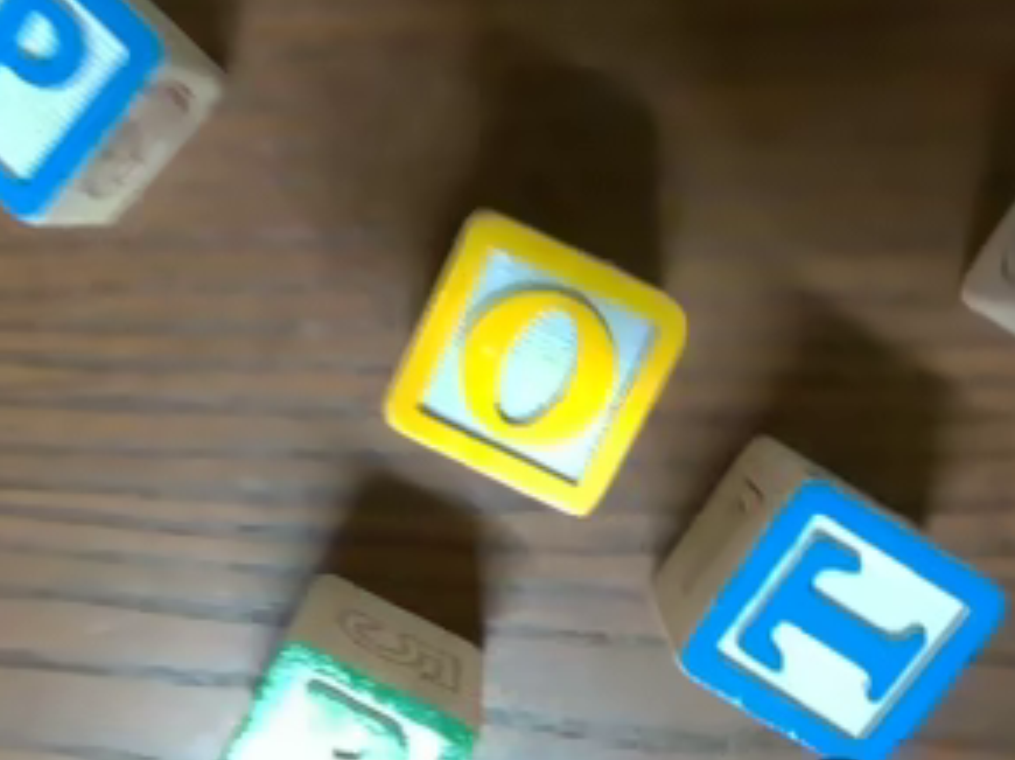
Query: What's the camera depth reading for the yellow-faced cube at (544, 351)? (in cm) Just the number.
Result: 14.1
Query: teleop here, will the yellow-faced cube at (544, 351) fit between the pads at 1.8 cm open? Return a boolean.
Result: False
